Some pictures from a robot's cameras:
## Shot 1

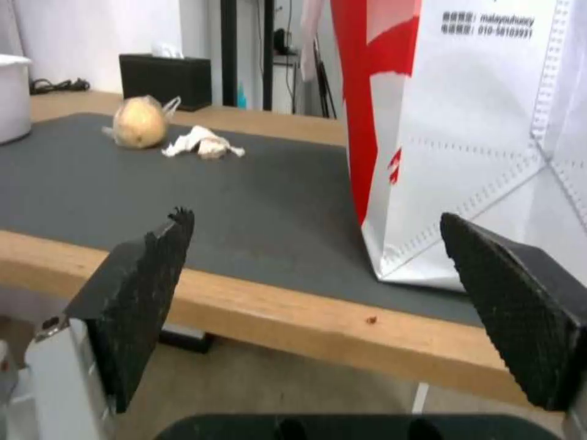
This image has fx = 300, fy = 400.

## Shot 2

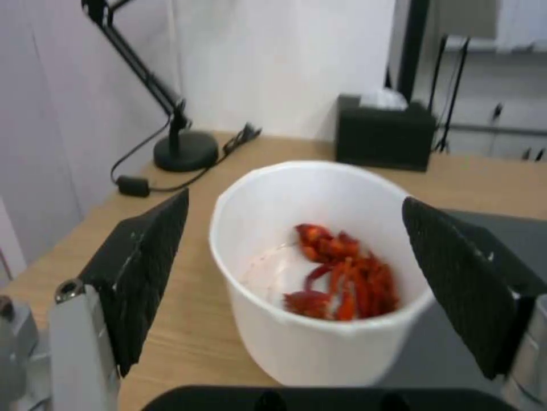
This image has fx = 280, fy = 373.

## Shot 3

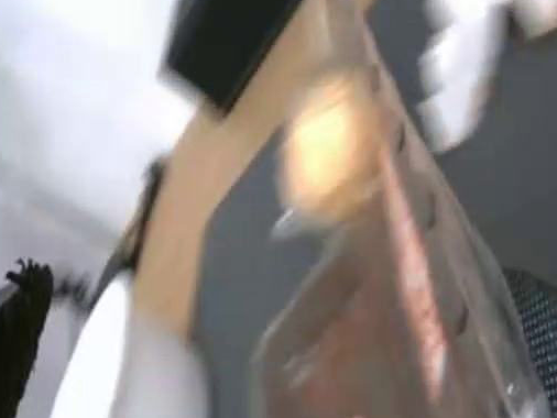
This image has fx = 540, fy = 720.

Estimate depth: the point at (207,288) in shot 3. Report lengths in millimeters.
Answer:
I'd estimate 541 mm.
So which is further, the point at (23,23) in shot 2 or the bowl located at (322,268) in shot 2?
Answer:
That's the point at (23,23) in shot 2.
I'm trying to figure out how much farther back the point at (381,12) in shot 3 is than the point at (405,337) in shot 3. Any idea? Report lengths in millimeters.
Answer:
The point at (381,12) in shot 3 is farther by 158 mm.
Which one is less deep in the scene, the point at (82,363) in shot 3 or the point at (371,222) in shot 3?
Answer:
The closer one is the point at (371,222) in shot 3.
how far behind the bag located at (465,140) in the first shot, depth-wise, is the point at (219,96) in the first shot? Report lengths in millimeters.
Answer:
Around 879 mm deeper.
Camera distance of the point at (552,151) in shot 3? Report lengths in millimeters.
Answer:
Roughly 256 mm from the viewpoint.
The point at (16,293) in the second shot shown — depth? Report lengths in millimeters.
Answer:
About 337 mm.
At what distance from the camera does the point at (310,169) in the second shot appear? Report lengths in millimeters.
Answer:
380 mm, roughly.
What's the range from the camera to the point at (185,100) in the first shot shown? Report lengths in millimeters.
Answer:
The point at (185,100) in the first shot shown sits about 771 mm away.
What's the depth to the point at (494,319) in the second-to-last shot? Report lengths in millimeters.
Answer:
It's about 76 mm away.
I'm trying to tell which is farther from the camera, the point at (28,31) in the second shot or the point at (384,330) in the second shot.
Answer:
It would be the point at (28,31) in the second shot.
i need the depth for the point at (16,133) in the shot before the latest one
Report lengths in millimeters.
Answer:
Approximately 696 mm.
